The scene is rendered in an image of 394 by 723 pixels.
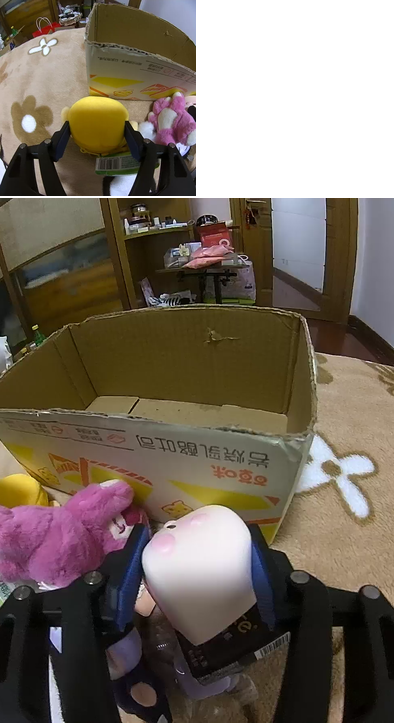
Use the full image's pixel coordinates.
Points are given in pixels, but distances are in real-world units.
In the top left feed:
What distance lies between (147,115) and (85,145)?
12.4 centimetres

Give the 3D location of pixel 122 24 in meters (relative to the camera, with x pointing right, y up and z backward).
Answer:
(0.049, 0.149, -0.140)

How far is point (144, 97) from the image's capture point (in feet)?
0.479

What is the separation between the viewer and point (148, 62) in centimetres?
6.2

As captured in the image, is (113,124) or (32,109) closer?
(113,124)

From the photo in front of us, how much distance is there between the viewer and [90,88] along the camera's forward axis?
121 millimetres

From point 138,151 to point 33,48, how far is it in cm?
32.9

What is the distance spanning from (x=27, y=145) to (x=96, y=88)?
0.160m

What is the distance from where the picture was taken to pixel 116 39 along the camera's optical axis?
180 millimetres

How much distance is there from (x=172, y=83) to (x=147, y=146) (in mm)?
82

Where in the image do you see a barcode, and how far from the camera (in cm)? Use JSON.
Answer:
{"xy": [113, 163], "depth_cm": 8.4}

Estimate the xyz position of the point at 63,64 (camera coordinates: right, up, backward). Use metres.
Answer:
(-0.074, 0.073, -0.181)

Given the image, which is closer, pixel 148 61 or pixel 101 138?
pixel 148 61

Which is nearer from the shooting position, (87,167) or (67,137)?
(67,137)

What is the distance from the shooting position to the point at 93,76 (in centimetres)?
9.0

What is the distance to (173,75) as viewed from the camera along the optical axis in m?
0.071

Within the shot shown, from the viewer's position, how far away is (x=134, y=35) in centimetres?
16.2

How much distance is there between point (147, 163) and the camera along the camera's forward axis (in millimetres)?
47
